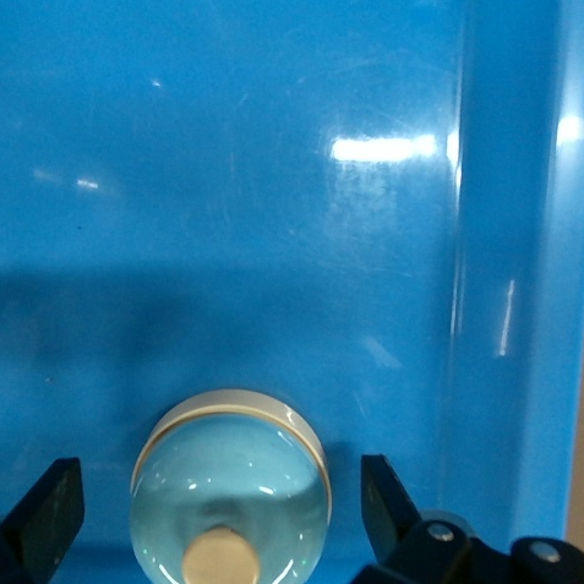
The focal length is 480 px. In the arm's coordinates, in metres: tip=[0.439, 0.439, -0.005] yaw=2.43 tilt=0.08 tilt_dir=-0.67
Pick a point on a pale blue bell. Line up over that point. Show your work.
Pale blue bell: pixel (233, 485)
Where the gripper would land: (221, 464)
Error right in the picture ≈ 0.008 m
Error up in the picture ≈ 0.012 m (as if seen from straight overhead; perspective puts the point's pixel below the landing spot)
Picture right, in the arm's axes = (cos(yaw), sin(yaw)) = (cos(2.43), sin(2.43)) = (-0.757, 0.653)
Picture up, in the arm's axes = (-sin(yaw), cos(yaw)) = (-0.653, -0.757)
Move = error right * picture right + error up * picture up = 0.008 * (-0.757, 0.653) + 0.012 * (-0.653, -0.757) = (-0.014, -0.004) m
Target = tip + move = (0.439, 0.439) + (-0.014, -0.004) = (0.425, 0.435) m
Distance to move = sqrt((-0.014)^2 + (-0.004)^2) = 0.015 m
Lined up before the move (within 0.02 m)? 0.015 < 0.02, so yes
